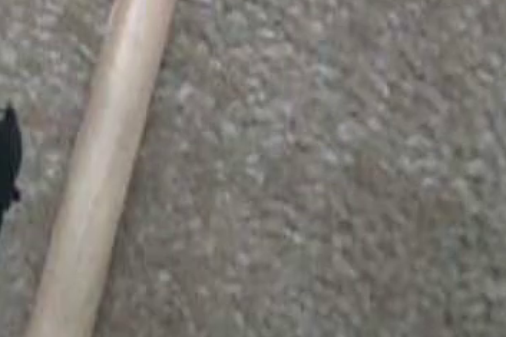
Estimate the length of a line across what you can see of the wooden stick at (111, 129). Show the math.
Real span ≈ 1.3 cm
Endpoints: (82, 122), (139, 137)
Span in the image = √((139 - 82)² + (137 - 122)²) = 59 px
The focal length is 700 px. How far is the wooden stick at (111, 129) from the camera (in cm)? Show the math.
Distance from the camera = focal length × real span / span in the image = 700 × 1.3 / 59 = 15.4 cm
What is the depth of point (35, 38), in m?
0.18
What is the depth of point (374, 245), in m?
0.15
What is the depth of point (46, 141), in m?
0.17
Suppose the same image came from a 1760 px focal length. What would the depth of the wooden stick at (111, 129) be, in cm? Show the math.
Distance from the camera = focal length × real span / span in the image = 1760 × 1.3 / 59 = 38.8 cm
